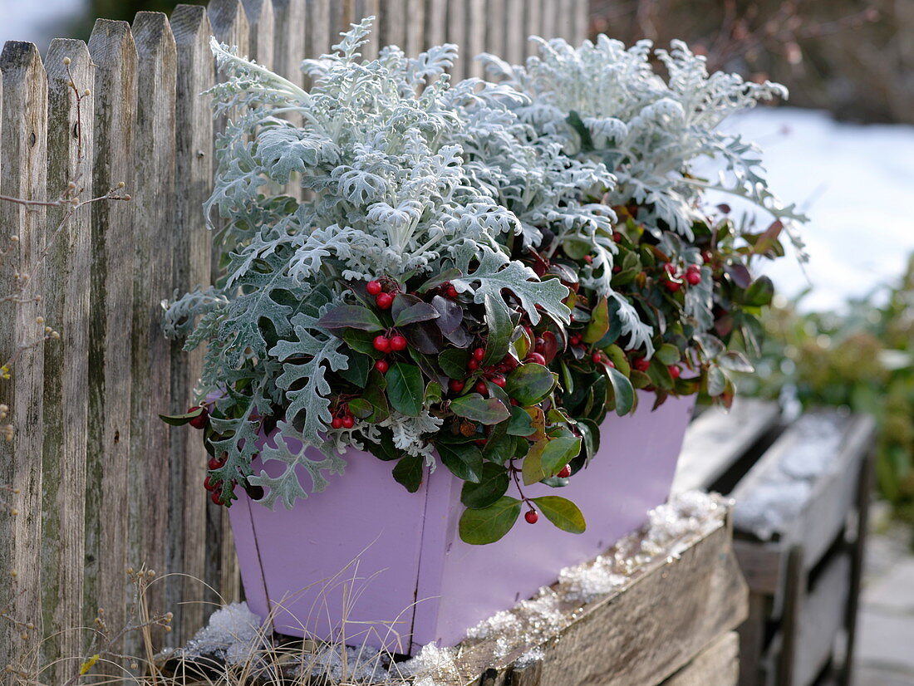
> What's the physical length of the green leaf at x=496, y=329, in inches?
1.9 in
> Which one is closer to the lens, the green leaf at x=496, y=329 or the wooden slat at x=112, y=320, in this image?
the green leaf
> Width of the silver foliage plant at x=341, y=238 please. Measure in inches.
12.0 in
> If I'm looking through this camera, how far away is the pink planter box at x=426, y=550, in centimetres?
113.7 cm
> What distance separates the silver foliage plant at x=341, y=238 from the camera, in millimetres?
1112 mm
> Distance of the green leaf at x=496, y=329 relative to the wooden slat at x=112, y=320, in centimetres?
37.9 cm
